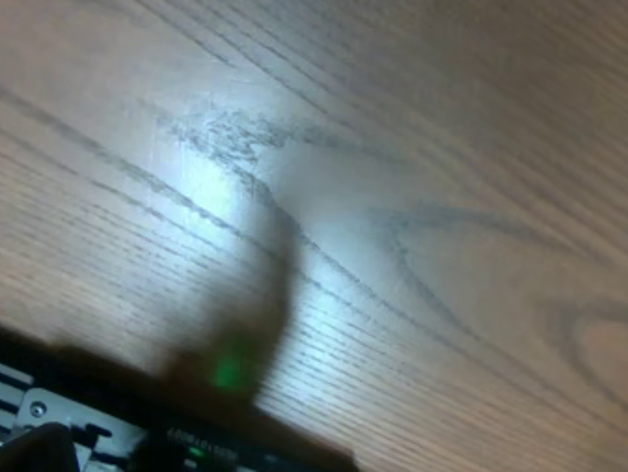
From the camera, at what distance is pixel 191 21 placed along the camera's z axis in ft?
0.913

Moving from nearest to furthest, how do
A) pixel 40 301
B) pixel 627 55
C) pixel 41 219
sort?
1. pixel 627 55
2. pixel 41 219
3. pixel 40 301

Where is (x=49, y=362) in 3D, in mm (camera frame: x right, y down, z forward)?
(-154, 74, 366)

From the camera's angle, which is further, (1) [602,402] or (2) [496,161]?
(1) [602,402]

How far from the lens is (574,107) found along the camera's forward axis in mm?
280

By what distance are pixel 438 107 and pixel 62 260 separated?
216mm

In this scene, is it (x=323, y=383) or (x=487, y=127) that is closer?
(x=487, y=127)

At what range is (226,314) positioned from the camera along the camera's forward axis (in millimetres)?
347

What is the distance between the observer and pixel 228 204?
0.316 meters

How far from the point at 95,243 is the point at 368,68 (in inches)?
6.74

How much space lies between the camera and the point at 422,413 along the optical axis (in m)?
0.369

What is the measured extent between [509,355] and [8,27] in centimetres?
30.7

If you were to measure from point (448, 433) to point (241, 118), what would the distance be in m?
0.231

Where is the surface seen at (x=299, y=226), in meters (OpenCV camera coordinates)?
(-0.007, -0.005, 0.319)

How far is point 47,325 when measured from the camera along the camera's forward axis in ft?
1.182

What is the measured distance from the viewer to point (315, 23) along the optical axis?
0.274 meters

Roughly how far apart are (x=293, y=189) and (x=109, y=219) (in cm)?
9.9

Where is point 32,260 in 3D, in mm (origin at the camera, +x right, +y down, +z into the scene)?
(-152, 13, 341)

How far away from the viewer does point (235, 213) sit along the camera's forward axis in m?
0.319

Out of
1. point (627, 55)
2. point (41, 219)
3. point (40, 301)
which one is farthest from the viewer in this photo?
point (40, 301)

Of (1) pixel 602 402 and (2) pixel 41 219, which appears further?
(1) pixel 602 402

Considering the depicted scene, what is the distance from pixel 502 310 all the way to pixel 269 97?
0.560 feet

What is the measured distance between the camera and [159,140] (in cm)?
30.5
